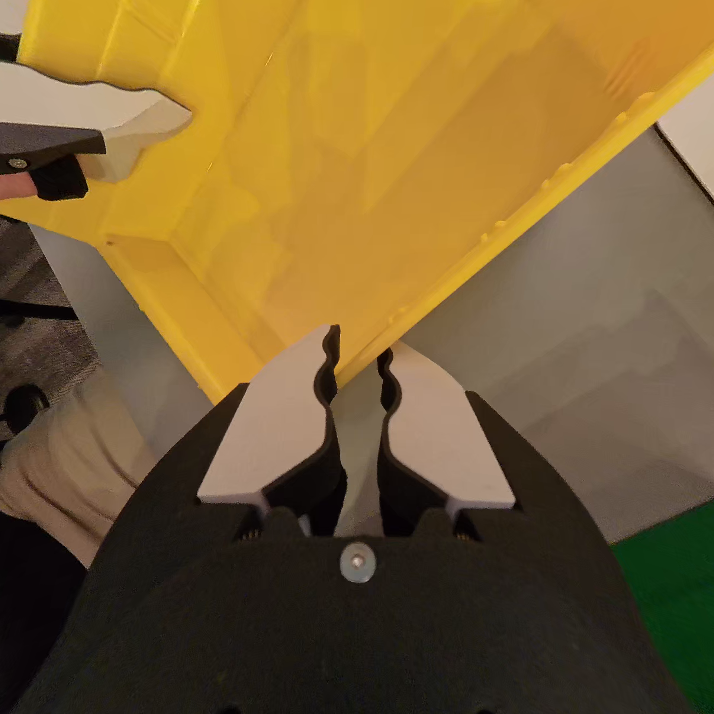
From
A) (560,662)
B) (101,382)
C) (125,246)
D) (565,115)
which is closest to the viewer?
(560,662)

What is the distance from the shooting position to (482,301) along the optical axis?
0.687ft

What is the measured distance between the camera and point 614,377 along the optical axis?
19.2 cm

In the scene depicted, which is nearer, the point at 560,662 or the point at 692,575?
the point at 560,662

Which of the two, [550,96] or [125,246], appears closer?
[550,96]

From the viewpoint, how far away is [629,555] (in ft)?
0.601

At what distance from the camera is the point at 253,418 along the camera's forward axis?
0.267ft

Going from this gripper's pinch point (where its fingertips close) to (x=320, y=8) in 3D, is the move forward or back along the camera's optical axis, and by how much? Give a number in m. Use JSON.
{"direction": "forward", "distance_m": 0.033}

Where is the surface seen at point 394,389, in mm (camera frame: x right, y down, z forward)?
(12, 10, 93)

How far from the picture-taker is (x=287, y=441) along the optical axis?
0.075m

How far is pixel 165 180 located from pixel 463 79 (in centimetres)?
20.1

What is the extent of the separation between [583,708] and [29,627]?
0.411 m

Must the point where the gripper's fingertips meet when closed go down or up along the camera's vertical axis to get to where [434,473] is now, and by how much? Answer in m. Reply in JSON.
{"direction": "down", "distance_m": 0.036}

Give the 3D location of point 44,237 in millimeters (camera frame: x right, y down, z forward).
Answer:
(-317, -122, 305)

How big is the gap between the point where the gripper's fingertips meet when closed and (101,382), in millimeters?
326

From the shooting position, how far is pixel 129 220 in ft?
0.718

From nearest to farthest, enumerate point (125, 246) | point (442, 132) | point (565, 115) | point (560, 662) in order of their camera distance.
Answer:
1. point (560, 662)
2. point (565, 115)
3. point (442, 132)
4. point (125, 246)

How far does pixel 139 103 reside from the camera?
0.520 feet

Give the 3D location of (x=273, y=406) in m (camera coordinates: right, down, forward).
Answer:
(-0.024, 0.014, 0.085)

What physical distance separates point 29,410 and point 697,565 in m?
1.873

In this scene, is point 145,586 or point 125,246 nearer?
point 145,586

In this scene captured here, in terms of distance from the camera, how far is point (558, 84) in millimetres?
141

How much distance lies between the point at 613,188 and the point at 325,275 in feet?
0.623

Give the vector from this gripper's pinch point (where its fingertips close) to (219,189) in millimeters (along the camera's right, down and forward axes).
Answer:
(-104, -116, 83)

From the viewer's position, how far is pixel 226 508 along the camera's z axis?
6.1 cm

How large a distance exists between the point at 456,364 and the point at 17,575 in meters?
0.422

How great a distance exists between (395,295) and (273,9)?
181mm
